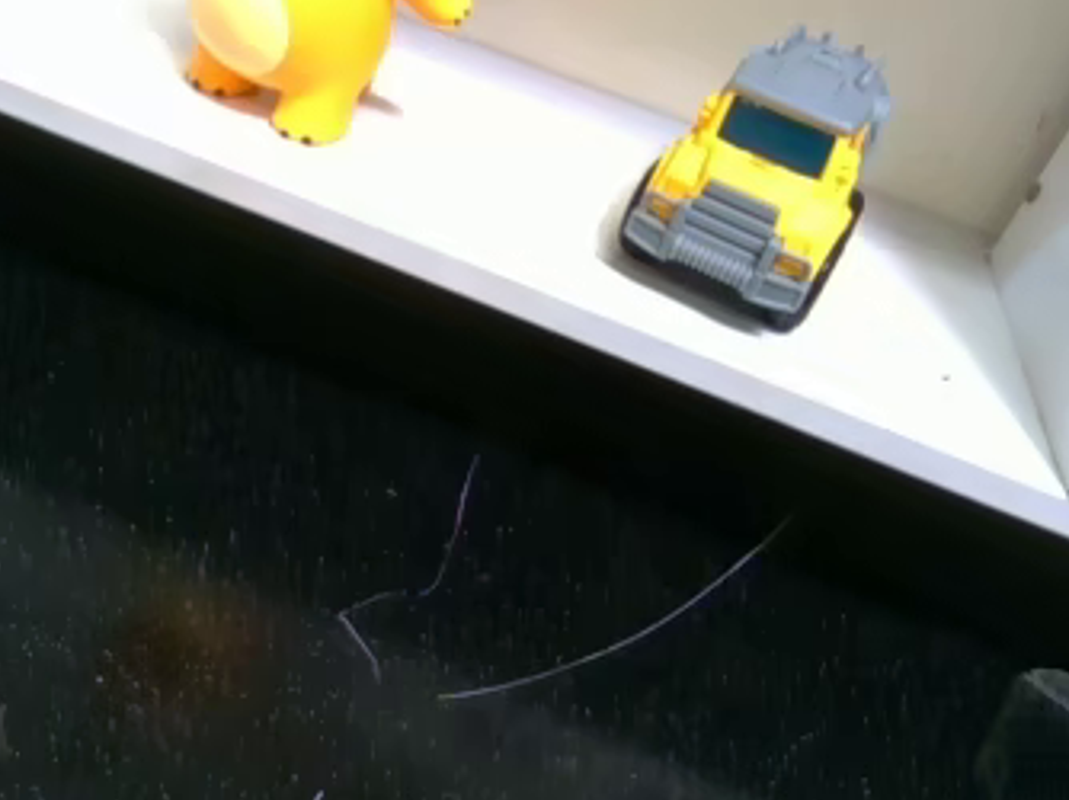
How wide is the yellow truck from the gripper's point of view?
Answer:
Roughly 5.4 centimeters.
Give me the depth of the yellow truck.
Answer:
Roughly 29.1 centimeters.
